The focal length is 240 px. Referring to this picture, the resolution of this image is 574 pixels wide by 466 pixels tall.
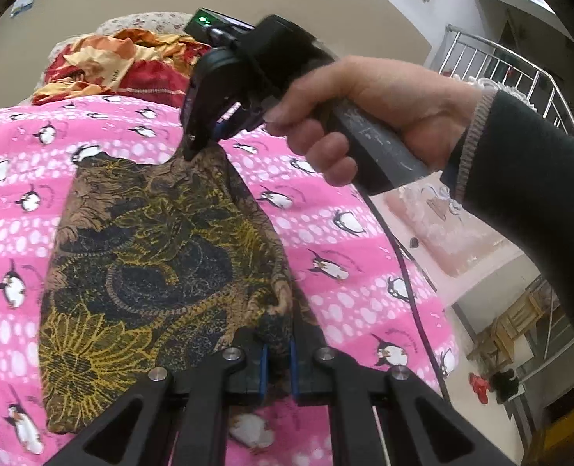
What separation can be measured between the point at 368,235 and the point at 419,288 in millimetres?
125

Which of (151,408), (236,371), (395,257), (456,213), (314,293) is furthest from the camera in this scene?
(456,213)

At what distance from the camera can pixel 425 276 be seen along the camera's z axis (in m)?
0.515

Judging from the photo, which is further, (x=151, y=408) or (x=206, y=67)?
(x=206, y=67)

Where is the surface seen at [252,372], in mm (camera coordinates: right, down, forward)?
(-12, 49, 73)

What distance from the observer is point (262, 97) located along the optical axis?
16.6cm

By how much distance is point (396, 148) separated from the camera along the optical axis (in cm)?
14.6

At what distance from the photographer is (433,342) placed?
26.8 centimetres

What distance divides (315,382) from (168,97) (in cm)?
87.3

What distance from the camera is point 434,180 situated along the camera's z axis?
0.489 metres

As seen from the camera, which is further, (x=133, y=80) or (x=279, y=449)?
(x=133, y=80)

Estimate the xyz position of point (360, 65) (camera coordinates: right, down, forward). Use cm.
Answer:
(4.6, -10.4, 11.7)

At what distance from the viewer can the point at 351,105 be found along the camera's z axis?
0.451ft

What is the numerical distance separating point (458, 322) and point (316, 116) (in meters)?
1.966

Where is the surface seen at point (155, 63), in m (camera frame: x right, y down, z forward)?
(-0.446, -0.597, 0.577)

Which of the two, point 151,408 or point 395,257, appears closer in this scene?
point 151,408

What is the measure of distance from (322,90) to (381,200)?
539mm

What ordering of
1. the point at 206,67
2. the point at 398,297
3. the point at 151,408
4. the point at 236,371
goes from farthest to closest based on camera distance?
the point at 398,297, the point at 206,67, the point at 236,371, the point at 151,408

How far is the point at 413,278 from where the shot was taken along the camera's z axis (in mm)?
354

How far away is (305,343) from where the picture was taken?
88 millimetres

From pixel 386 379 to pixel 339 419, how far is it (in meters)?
0.026

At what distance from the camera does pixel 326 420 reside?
0.511 feet

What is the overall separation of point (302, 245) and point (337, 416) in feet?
0.904
